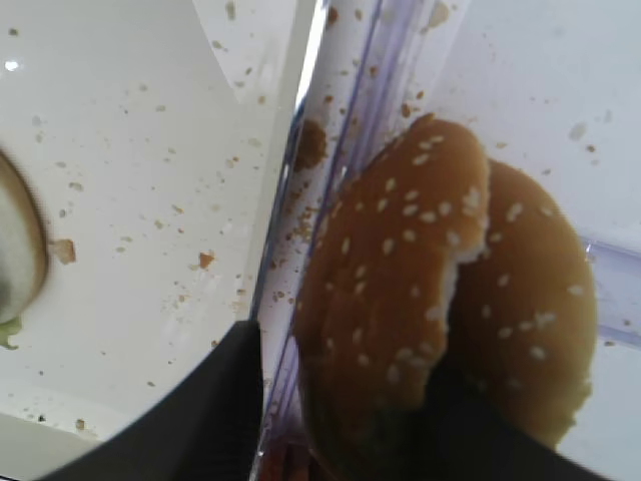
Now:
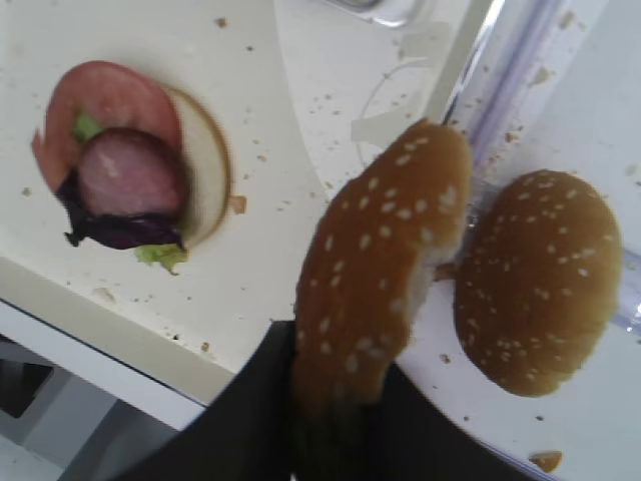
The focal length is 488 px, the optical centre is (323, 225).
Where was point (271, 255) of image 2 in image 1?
[128, 307]
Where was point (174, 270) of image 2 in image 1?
[10, 342]
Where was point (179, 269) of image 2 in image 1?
[16, 340]
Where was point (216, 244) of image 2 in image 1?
[52, 304]
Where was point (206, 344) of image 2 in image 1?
[81, 421]
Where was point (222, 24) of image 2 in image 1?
out of view
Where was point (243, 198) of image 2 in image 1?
[68, 242]
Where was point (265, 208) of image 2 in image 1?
[102, 251]
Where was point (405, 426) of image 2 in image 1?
on the gripper
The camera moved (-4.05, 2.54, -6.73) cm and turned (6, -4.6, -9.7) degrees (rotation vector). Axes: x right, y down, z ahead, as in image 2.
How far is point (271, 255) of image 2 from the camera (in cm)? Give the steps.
In image 1: (128, 307)
Lens distortion: small
With the camera's turn undone = (128, 307) rotated by (-6, 4.6, 9.7) degrees = (154, 326)
Parallax in x = 154 - 271 = -117 px
Pixels from centre = 154 - 323 = -169 px
Depth = (focal length * move right - pixels from centre * move ahead) / parallax = (488 * (-4.05) - (-169) * (-6.73)) / (-117) = (-1976.4 - 1137.37) / (-117) = -3113.77 / (-117) = 26.6 cm
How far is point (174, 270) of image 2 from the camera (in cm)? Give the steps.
In image 1: (10, 342)
Lens distortion: small
With the camera's turn undone = (10, 342) rotated by (-6, 4.6, 9.7) degrees = (37, 340)
Parallax in x = 37 - 174 = -137 px
Pixels from centre = 37 - 323 = -286 px
Depth = (focal length * move right - pixels from centre * move ahead) / parallax = (488 * (-4.05) - (-286) * (-6.73)) / (-137) = (-1976.4 - 1924.78) / (-137) = -3901.18 / (-137) = 28.5 cm
